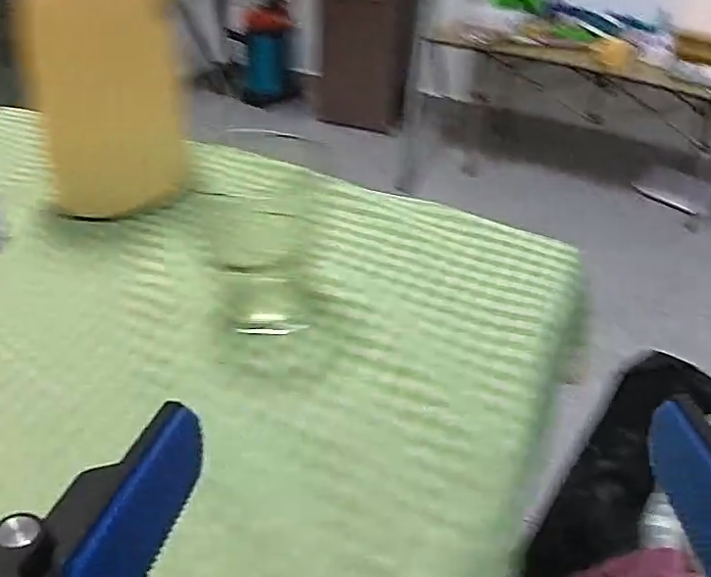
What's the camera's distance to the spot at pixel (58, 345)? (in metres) 0.355 metres
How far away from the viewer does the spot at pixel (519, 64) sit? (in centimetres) 212.8 centimetres
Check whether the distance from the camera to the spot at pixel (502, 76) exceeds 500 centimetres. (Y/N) N
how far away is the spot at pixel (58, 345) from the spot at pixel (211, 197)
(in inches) 8.0 inches
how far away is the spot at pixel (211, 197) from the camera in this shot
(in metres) 0.508 metres
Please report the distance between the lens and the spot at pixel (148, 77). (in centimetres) 43.6 centimetres
